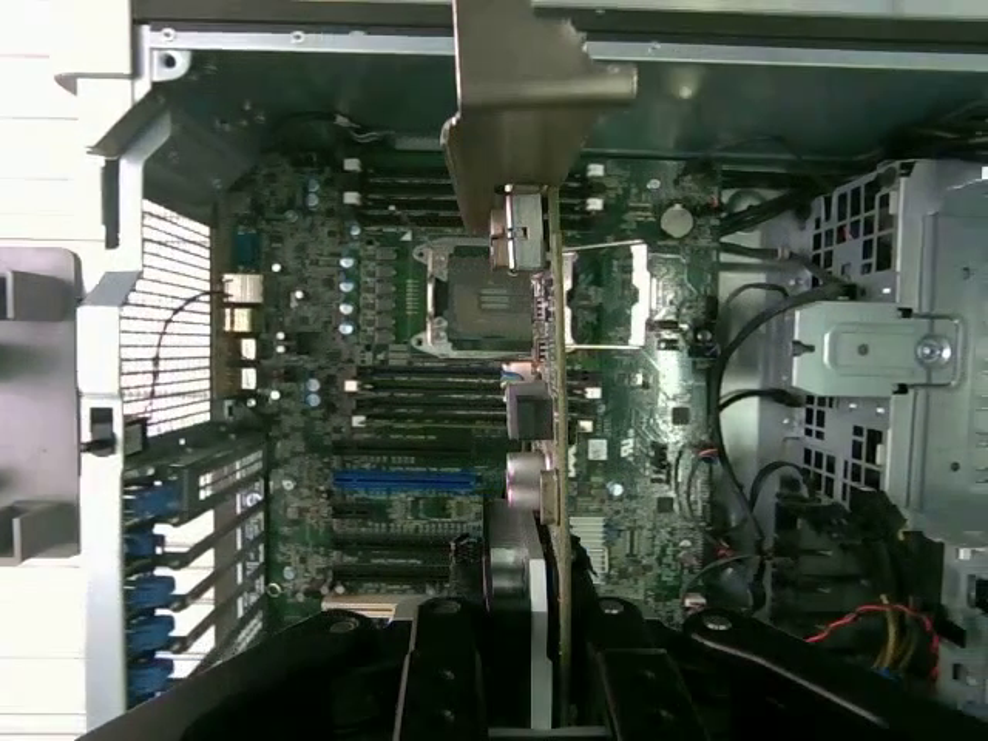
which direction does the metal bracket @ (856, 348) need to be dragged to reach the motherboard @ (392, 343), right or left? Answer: left
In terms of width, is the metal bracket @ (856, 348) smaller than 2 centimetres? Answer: no
